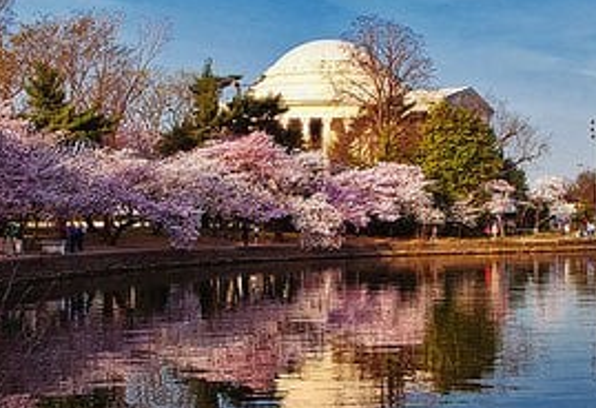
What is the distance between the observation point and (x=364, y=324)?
27.0 meters

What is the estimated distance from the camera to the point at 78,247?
53.9 metres

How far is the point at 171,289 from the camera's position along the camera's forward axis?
132 ft

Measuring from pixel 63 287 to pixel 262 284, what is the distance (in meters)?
7.68

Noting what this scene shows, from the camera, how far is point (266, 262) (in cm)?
6191

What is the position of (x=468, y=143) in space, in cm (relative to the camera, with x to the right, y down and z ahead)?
(1161, -410, 7988)

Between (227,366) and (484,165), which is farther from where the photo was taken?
(484,165)

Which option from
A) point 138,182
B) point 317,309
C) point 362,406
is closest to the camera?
point 362,406

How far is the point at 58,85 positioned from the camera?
2455 inches

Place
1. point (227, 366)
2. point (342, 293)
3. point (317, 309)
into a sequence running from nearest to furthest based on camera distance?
point (227, 366) → point (317, 309) → point (342, 293)

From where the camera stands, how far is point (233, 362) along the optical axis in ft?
65.4

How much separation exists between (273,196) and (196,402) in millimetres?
52100

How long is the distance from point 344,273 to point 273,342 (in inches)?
1171

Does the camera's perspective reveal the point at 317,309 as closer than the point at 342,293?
Yes

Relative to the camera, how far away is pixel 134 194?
56664 millimetres

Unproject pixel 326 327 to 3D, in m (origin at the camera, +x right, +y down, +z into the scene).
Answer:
(0.67, 2.86, 26.44)

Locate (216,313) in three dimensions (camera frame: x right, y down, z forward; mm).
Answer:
(-2192, 2932, 30224)

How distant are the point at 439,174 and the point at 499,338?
183 feet

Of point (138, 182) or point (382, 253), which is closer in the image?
point (138, 182)

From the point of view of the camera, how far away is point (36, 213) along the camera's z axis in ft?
198

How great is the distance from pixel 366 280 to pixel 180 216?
608 inches

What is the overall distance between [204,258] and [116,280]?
34.3 ft

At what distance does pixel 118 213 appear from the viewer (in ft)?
224
